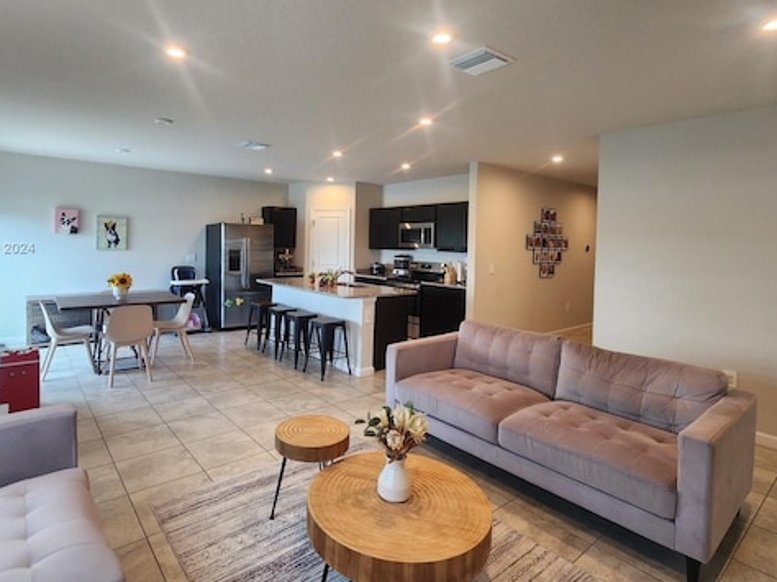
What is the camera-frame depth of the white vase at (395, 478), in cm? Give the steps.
Edge pixels: (393, 460), (393, 503)
Real size across the view ≈ 18.6 cm
Size in the image = 503 - 460 = 43 px
Focal length ≈ 440 px
Distance = focal length * real size / size in the image = 440 * 18.6 / 43 = 190.3 cm
